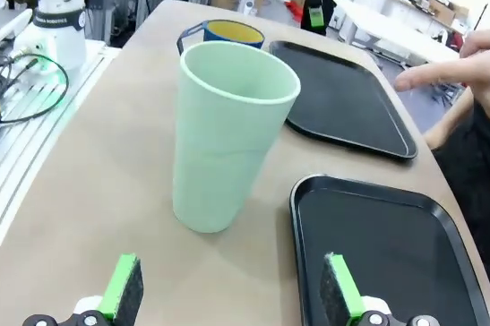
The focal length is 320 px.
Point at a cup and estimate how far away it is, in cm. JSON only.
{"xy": [223, 30], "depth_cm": 39.5}
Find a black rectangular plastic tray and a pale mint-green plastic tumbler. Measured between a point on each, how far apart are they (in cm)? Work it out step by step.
Black rectangular plastic tray: pixel (400, 244), depth ≈ 35.0 cm
Pale mint-green plastic tumbler: pixel (245, 110), depth ≈ 19.9 cm
Gap in the image plane ≈ 23.5 cm
Depth gap = 35.0 - 19.9 = 15.1 cm
Straight-line distance = √(gap in the image plane² + depth gap²) = √(23.5² + 15.1²) = 27.9 cm
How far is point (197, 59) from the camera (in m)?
0.238
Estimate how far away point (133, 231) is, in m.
0.292
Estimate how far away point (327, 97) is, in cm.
56.1
